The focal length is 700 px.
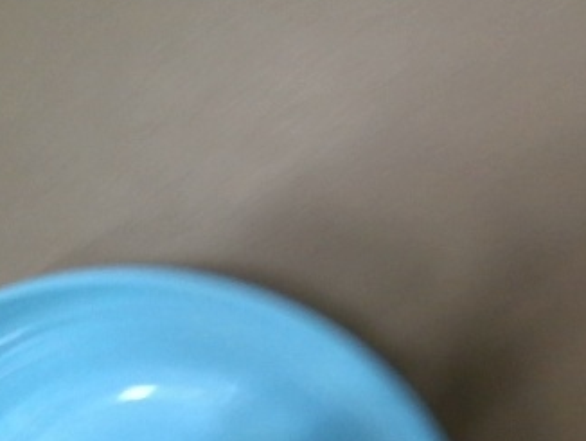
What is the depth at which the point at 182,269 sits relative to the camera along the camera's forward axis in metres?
0.22

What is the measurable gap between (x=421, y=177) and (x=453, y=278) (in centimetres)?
3.3

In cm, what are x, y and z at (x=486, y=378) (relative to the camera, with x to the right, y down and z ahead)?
(6.1, 5.0, 21.2)

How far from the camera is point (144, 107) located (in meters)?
0.22

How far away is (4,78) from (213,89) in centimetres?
5.9

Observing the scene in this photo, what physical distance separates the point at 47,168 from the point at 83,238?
2.3 centimetres

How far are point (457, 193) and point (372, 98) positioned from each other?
0.04m

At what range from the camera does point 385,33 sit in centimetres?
21.3

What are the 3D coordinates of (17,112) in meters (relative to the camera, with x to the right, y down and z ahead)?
(-0.079, -0.030, 0.220)

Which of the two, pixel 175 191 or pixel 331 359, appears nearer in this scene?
pixel 331 359

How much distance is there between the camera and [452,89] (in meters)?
0.21

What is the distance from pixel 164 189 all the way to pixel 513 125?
10.7 cm

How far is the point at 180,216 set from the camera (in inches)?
8.55

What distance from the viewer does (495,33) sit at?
211 millimetres

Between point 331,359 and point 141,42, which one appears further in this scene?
point 141,42

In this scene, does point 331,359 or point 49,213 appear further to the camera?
point 49,213

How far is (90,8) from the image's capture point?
21.8cm

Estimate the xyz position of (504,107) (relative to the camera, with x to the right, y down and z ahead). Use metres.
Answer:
(0.065, -0.035, 0.211)

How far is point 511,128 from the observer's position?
0.693ft

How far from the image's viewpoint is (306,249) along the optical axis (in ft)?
0.70
